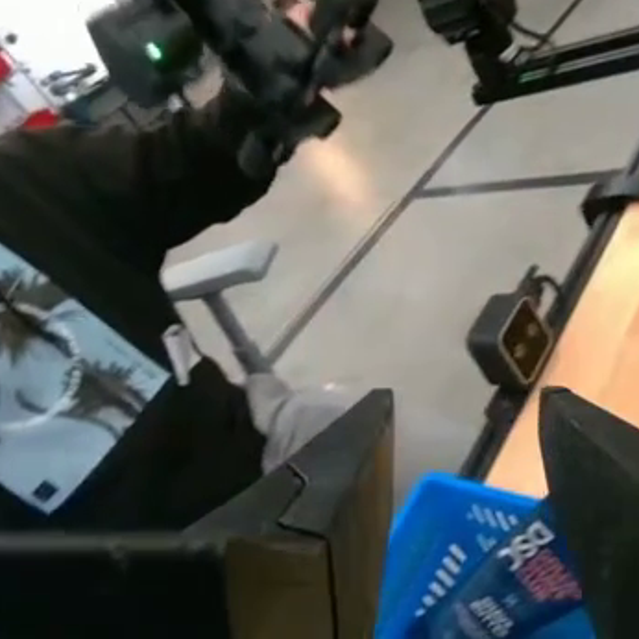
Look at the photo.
Query: Going 3 inches along the direction the fingers point: short of the blue basket at [455, 518] still?
(1) Yes
(2) No
Result: 1
